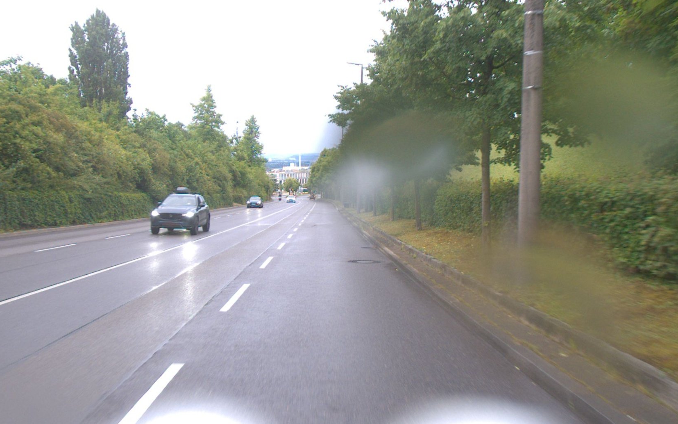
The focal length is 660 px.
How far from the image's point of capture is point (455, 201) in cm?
1998

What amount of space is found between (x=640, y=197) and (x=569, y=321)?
2343mm

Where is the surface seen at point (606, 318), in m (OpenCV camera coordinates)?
(2.72, 1.03, 6.82)

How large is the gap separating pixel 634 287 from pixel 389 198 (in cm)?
3180

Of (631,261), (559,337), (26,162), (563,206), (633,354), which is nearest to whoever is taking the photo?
(633,354)

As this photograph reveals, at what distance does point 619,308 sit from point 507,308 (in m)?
1.69

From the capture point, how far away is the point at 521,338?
22.7 ft

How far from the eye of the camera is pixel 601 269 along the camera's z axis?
376 inches

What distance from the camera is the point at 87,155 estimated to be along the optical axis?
35.1 m

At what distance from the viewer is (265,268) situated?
15.2 m

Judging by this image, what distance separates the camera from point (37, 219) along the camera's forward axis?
26.7m

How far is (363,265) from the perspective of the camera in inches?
640

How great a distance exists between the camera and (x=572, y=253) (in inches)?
427

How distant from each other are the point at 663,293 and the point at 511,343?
1896 millimetres

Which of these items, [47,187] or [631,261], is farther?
[47,187]

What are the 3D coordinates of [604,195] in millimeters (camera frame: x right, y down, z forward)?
(3673, -220, 9216)

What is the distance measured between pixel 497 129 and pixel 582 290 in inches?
184

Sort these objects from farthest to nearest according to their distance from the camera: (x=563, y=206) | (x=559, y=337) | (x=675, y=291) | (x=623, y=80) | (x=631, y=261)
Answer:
(x=623, y=80) > (x=563, y=206) > (x=631, y=261) > (x=675, y=291) > (x=559, y=337)

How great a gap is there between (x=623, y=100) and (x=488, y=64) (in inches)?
181

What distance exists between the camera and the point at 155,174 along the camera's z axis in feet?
154

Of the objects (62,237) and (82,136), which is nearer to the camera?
(62,237)

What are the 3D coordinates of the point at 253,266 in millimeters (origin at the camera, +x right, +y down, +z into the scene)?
(-2028, 1226, 15706)
